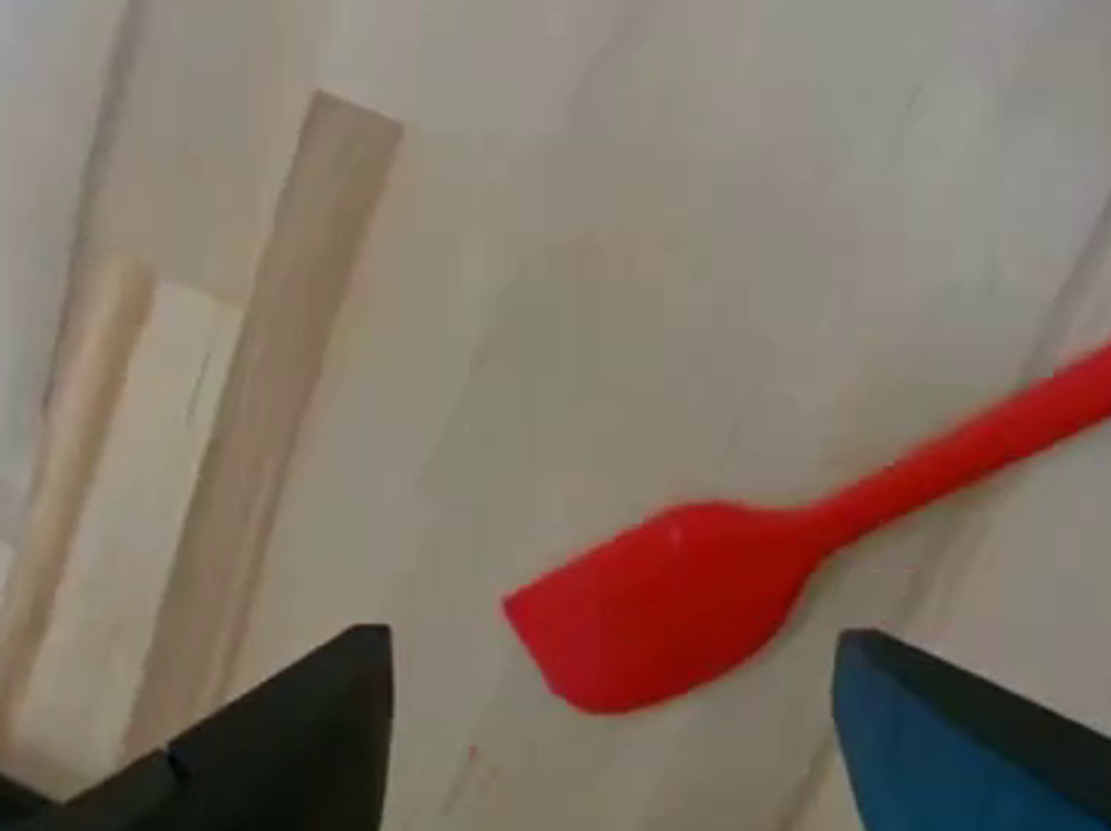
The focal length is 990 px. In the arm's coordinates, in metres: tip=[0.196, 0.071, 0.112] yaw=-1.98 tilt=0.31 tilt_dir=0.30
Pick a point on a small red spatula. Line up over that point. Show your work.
Small red spatula: at (701, 607)
Spot straight below the gripper: (676, 525)
Error right in the picture ≈ 0.006 m
Error up in the picture ≈ -0.018 m
Picture right, in the arm's axes = (cos(yaw), sin(yaw)) = (cos(-1.98), sin(-1.98)) = (-0.398, -0.917)
Picture up, in the arm's axes = (-sin(yaw), cos(yaw)) = (0.917, -0.398)
Move = error right × picture right + error up × picture up = 0.006 × (-0.398, -0.917) + (-0.018) × (0.917, -0.398) = (-0.019, 0.002) m
New position = tip + move = (0.196, 0.071) + (-0.019, 0.002) = (0.177, 0.073) m
Length of the move = √((-0.019)² + 0.002²) = 0.019 m
Already lined up (within 0.02 m)? 0.019 < 0.02, so yes
